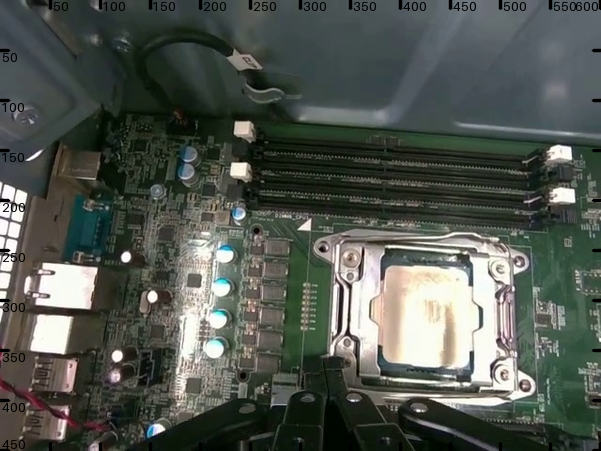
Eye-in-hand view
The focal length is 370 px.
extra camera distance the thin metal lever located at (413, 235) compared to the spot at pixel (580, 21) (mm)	61
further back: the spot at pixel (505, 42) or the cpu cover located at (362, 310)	cpu cover located at (362, 310)
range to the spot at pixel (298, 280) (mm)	173
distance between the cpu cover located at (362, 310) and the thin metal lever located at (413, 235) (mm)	44
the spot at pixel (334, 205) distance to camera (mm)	180
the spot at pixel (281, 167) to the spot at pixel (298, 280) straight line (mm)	55
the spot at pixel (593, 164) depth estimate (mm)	188
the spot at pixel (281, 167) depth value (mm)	181
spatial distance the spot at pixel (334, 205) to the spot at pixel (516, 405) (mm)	121
